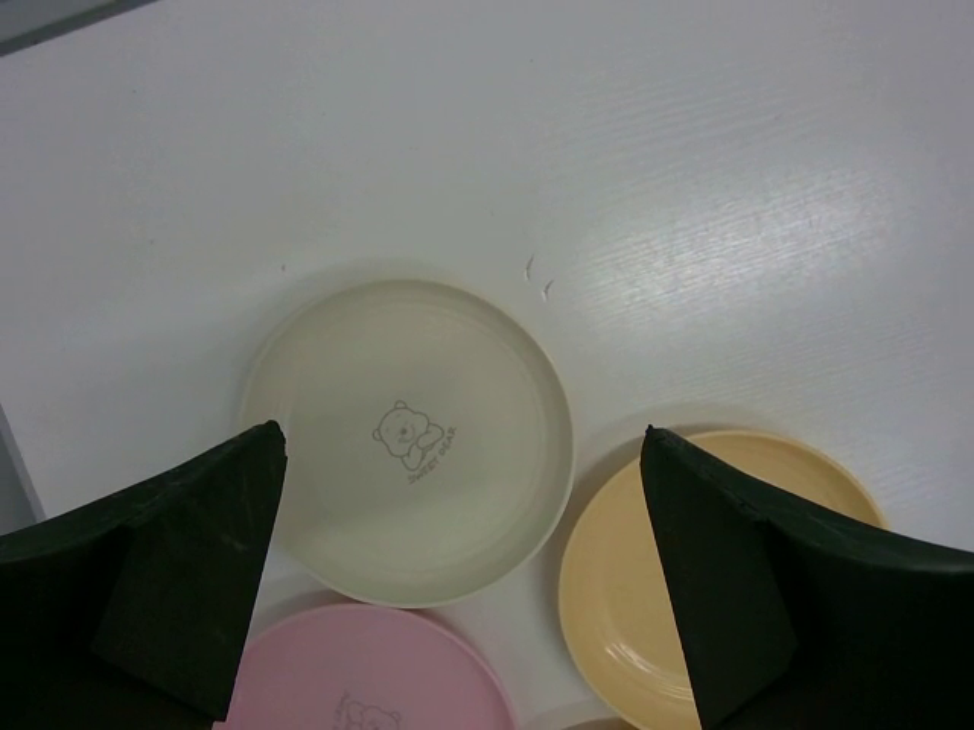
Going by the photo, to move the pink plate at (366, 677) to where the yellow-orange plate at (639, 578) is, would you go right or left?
right

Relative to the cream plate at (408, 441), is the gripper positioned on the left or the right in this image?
right

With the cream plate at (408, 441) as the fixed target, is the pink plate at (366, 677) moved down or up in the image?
up

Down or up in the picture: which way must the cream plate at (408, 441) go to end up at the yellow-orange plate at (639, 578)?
down

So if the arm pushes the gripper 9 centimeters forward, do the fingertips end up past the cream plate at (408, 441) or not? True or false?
False

